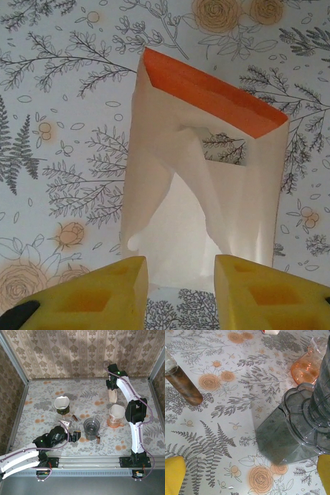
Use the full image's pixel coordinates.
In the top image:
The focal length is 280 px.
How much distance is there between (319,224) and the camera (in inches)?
8.71

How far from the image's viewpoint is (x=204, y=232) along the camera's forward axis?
8.51 inches

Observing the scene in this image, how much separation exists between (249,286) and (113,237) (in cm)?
16.1

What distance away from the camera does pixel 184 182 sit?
21.3 cm

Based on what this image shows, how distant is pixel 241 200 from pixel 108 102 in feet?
0.422

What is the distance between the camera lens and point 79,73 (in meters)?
0.219

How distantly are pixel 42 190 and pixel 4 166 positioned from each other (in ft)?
0.111

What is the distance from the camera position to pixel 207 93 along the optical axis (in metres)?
0.092

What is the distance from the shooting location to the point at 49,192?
0.217m

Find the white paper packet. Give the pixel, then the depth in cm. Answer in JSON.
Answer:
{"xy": [198, 198], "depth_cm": 21.5}

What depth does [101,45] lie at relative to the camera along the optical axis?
21.9 cm

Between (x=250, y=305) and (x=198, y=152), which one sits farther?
(x=198, y=152)

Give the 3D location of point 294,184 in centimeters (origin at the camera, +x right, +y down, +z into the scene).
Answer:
(10.5, 1.6, 22.1)

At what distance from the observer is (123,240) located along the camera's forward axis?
0.217m

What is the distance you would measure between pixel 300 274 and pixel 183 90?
0.197m

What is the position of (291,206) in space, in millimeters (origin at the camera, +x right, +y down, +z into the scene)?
(102, 33, 221)

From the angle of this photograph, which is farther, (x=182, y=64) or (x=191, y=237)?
(x=191, y=237)

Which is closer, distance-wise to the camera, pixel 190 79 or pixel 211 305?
pixel 190 79
